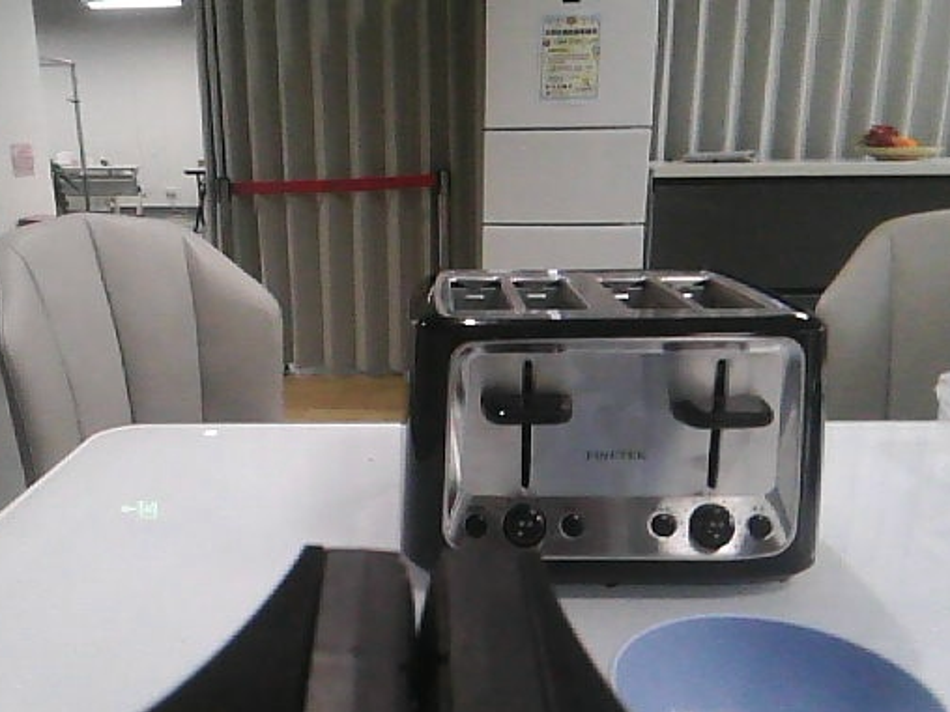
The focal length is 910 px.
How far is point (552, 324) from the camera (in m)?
0.55
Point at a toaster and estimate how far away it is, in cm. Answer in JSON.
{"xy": [618, 425], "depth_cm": 56.2}
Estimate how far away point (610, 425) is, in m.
0.56
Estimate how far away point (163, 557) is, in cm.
64.1
